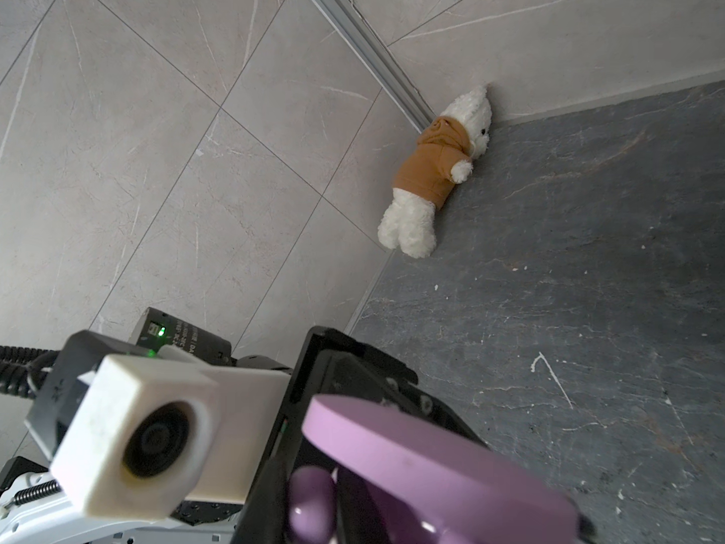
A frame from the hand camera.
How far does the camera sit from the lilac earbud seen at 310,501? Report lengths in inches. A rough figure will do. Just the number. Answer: 3
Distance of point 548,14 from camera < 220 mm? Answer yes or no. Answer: No.
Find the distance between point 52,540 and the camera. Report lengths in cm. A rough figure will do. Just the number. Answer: 24
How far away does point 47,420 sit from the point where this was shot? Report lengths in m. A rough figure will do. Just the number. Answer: 0.08
